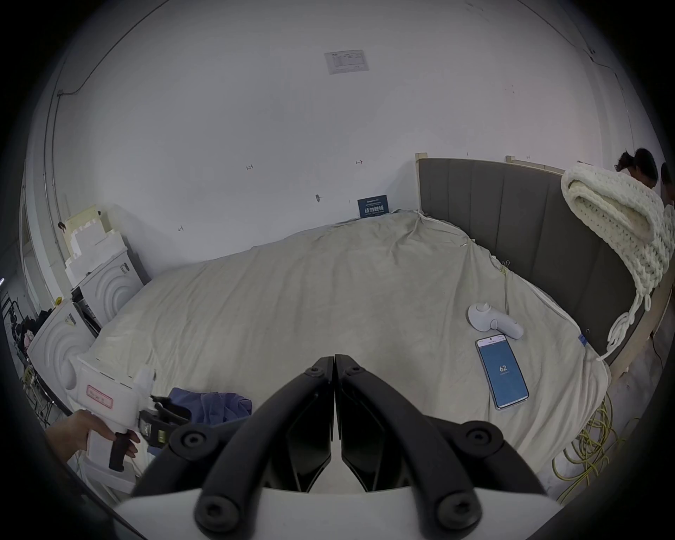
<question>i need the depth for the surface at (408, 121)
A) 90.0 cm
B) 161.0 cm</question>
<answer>A</answer>
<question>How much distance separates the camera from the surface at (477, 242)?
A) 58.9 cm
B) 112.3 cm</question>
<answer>A</answer>
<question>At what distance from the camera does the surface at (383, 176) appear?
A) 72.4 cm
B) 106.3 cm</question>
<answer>B</answer>
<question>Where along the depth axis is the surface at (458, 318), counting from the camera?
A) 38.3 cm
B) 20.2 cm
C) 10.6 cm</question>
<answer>A</answer>
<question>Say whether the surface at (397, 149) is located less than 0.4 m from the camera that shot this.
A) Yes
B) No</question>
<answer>B</answer>
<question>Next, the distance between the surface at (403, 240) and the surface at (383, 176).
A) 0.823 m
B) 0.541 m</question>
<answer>B</answer>
